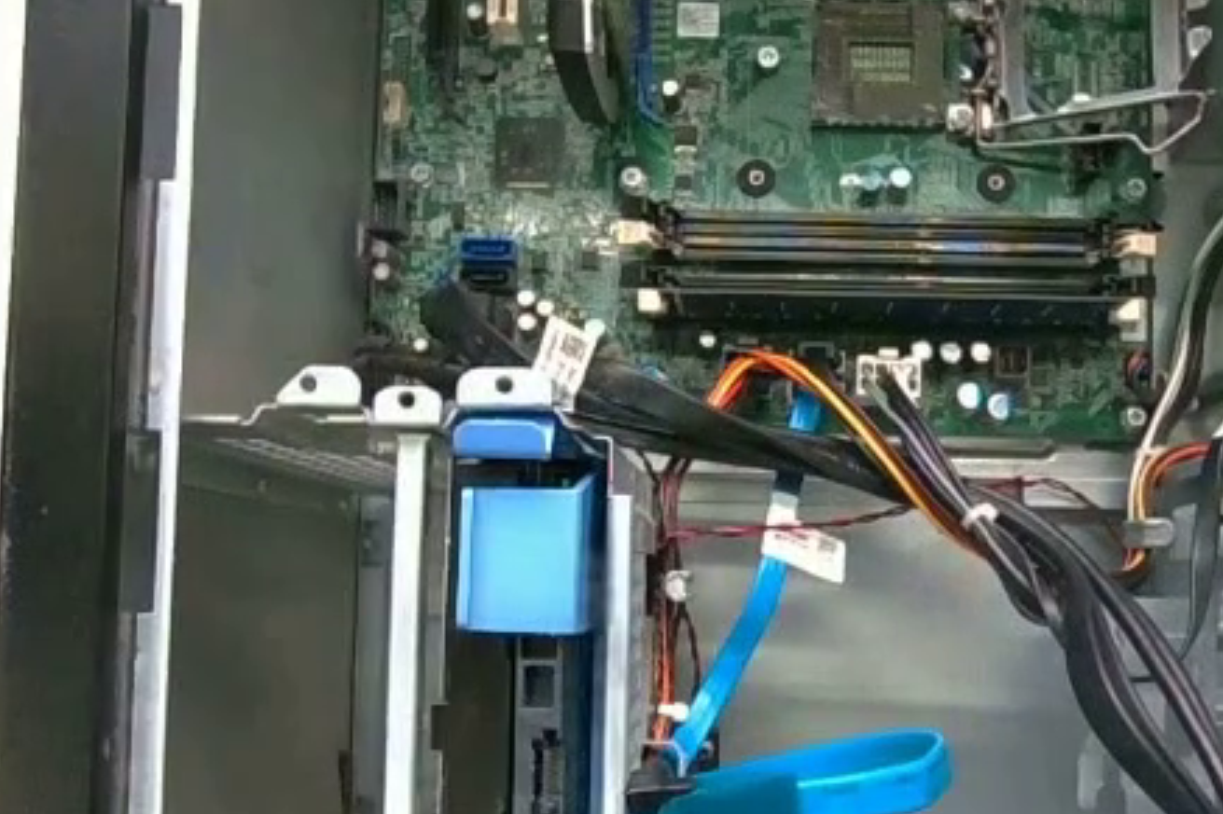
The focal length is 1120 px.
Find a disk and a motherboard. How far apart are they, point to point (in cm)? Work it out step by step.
Disk: at (533, 779), depth ≈ 20.3 cm
Motherboard: at (824, 79), depth ≈ 34.7 cm
Difference in the image plane ≈ 19.8 cm
Depth difference = 34.7 - 20.3 = 14.4 cm
Straight-line distance = √(difference in the image plane² + depth difference²) = √(19.8² + 14.4²) = 24.5 cm
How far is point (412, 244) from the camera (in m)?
0.346
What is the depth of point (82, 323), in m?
0.186
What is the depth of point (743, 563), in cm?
35.7
